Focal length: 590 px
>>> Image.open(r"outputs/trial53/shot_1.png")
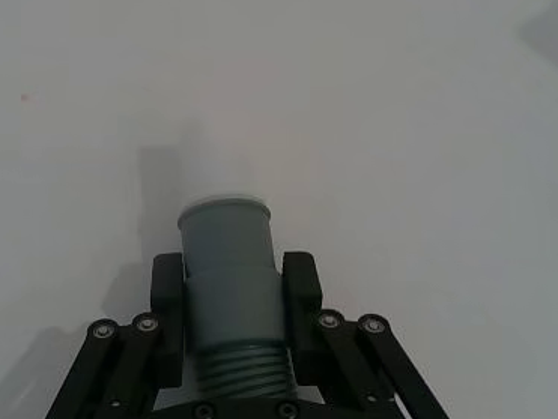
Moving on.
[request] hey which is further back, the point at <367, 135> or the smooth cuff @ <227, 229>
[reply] point at <367, 135>
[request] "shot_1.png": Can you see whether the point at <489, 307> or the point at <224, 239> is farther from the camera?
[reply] point at <489, 307>
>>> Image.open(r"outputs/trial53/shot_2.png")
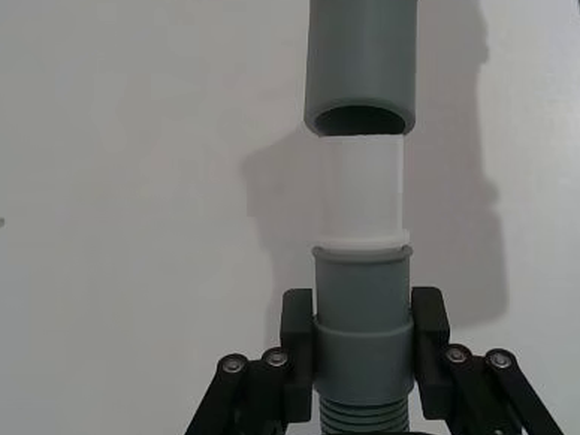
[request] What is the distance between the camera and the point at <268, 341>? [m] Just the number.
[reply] 0.264
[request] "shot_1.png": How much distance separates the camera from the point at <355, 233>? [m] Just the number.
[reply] 0.180
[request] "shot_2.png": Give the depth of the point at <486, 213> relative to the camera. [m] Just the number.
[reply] 0.269
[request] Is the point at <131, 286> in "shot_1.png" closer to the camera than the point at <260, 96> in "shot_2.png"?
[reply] yes
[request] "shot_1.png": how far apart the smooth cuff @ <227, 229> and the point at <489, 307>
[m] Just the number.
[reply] 0.082
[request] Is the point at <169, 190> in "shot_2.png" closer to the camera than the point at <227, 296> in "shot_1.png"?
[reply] no
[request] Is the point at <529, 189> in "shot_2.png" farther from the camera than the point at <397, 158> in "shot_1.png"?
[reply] yes
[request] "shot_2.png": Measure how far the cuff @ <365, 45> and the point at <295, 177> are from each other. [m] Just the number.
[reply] 0.143
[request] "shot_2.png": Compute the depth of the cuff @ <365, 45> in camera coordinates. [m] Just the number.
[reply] 0.155
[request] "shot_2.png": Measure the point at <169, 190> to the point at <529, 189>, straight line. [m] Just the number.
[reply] 0.176
